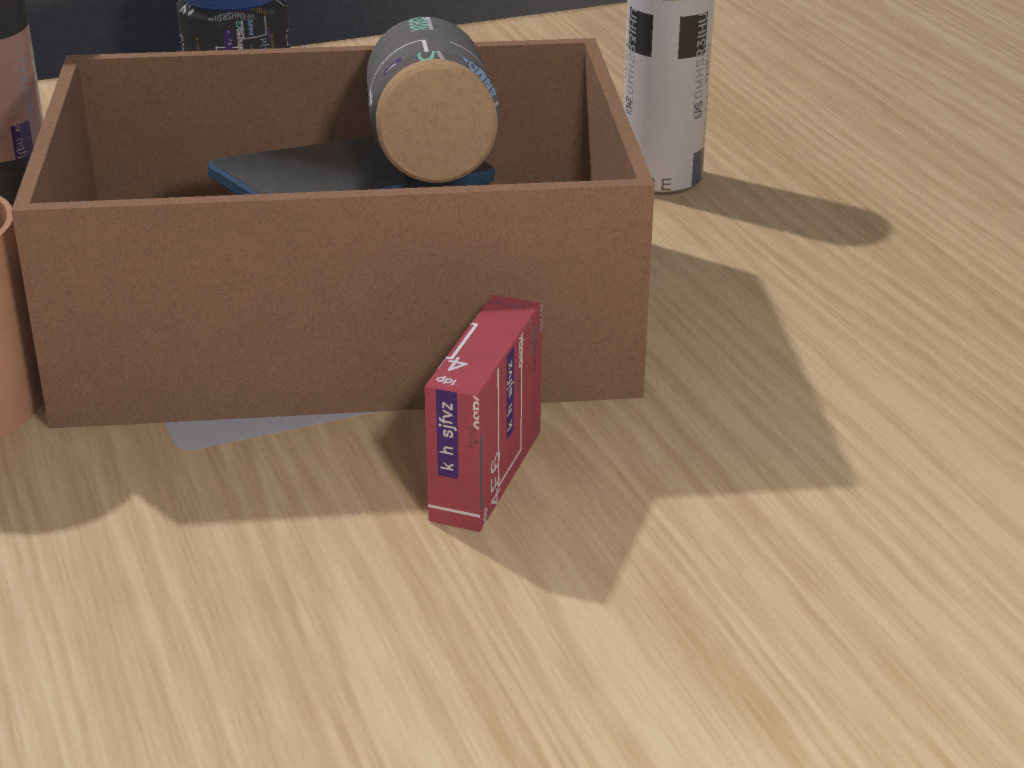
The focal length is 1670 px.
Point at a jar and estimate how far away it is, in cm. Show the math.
Location: (431, 100)
Edges: (370, 109), (494, 89)
Size in the image = sqrt((494 - 370)**2 + (109 - 89)**2) = 126 px
True size ~ 6.3 cm
Distance = focal length * true size / size in the image = 1670 * 6.3 / 126 = 83.5 cm
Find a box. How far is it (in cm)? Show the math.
Location: (483, 412)
Edges: (481, 529), (484, 306)
Size in the image = sqrt((484 - 481)**2 + (529 - 306)**2) = 223 px
True size ~ 10.5 cm
Distance = focal length * true size / size in the image = 1670 * 10.5 / 223 = 78.6 cm
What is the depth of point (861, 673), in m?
0.678
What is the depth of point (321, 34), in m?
1.449
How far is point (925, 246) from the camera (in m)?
1.002
